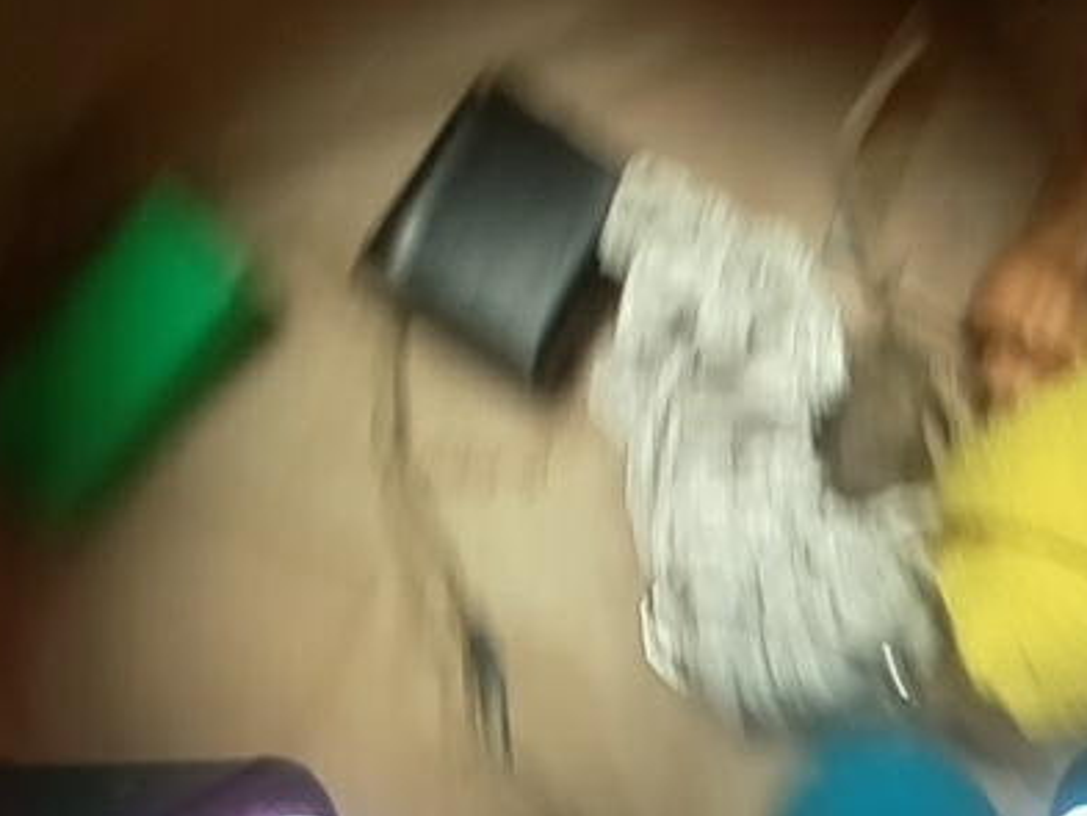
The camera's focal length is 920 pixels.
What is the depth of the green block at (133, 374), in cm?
19.4
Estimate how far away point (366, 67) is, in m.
0.198
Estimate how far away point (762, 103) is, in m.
0.202
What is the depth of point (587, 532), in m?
0.189
